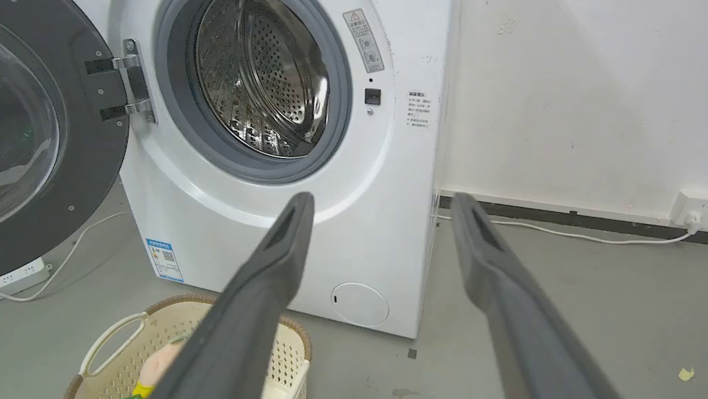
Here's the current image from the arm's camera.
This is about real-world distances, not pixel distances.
Calculate the distance from the point at column 560, row 241 to the point at column 481, row 57.
56.3 centimetres.
Distance of the point at column 704, row 320 from the lens?
69.2 centimetres.
Please give distance of the point at column 656, row 353 from the point at column 704, row 320.
18.1 centimetres.
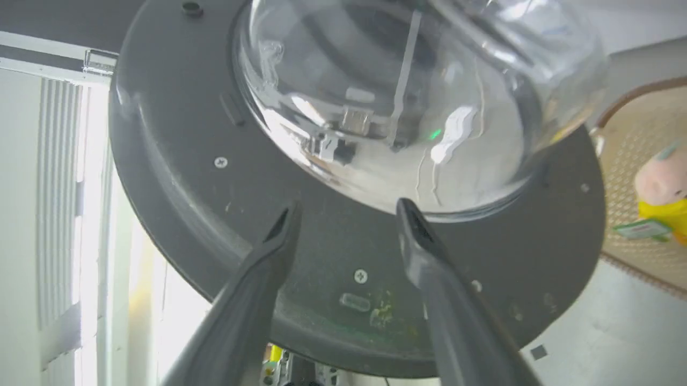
Distance of the point at column 631, row 130 from the lens?
35.1 centimetres.
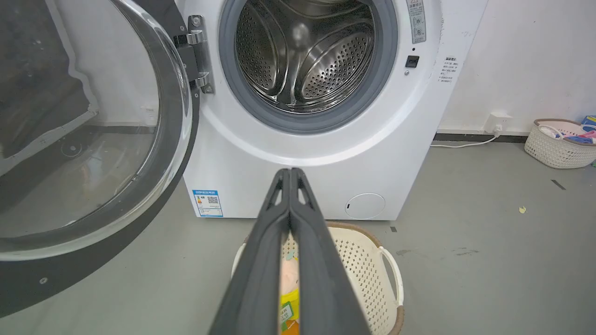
Distance of the point at column 231, row 50 from the lens?
43.0 centimetres.
